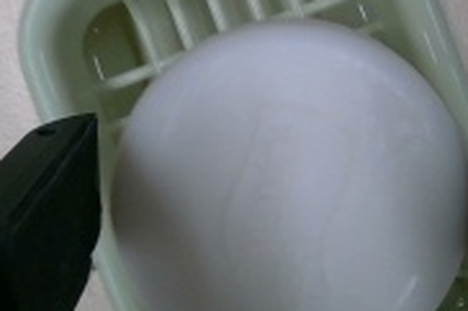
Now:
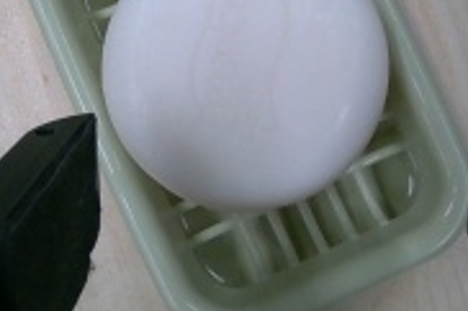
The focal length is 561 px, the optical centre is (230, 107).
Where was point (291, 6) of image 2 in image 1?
[359, 143]
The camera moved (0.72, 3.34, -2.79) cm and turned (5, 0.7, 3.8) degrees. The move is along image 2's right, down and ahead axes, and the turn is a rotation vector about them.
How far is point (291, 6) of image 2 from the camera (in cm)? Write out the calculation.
Same point in image 1: (359, 143)
Lens distortion: small
With the camera's turn undone = (359, 143) rotated by (-5, -0.7, -3.8) degrees = (357, 184)
Shift in y = 184 - 6 = 178 px
Pixels from centre = 184 - 107 = 77 px
Depth = (focal length * move down - pixels from centre * move ahead) / shift = (561 * 3.34 - 77 * (-2.79)) / 178 = (1873.74 - (-214.83)) / 178 = 2088.57 / 178 = 11.7 cm
